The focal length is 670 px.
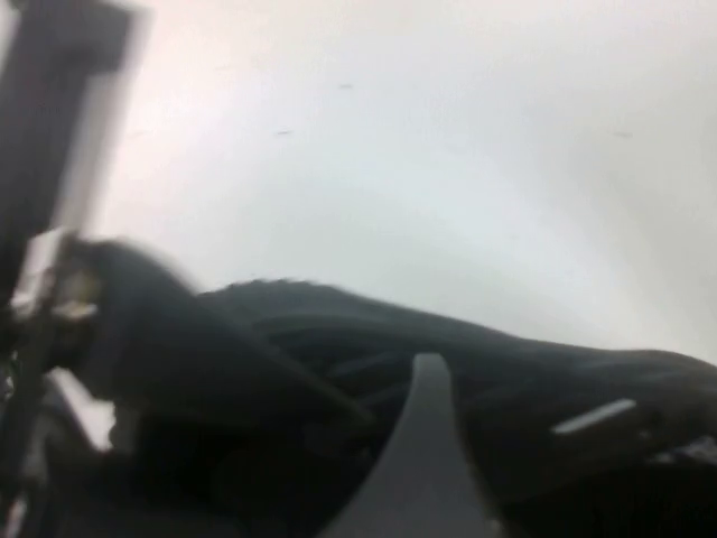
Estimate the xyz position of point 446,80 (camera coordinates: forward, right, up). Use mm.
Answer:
(428, 62, 124)

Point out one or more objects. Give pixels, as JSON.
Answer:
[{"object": "shoe", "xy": [337, 337]}]

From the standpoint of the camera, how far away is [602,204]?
15.03 inches

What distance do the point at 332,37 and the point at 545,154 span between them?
16.8 cm

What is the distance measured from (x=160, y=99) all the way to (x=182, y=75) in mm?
23

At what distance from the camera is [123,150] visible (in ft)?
1.598

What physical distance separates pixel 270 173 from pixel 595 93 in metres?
0.207

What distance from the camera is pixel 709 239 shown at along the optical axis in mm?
361

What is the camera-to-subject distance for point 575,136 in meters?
0.395

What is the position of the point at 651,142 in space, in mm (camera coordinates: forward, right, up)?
(382, 170, 75)

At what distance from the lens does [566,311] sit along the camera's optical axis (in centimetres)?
37.3

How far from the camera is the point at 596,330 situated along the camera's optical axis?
1.203ft

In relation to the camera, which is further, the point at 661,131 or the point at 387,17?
the point at 387,17

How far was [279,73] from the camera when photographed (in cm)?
46.6

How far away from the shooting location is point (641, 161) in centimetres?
38.1

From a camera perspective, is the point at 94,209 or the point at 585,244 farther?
the point at 94,209

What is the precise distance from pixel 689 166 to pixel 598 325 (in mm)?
101
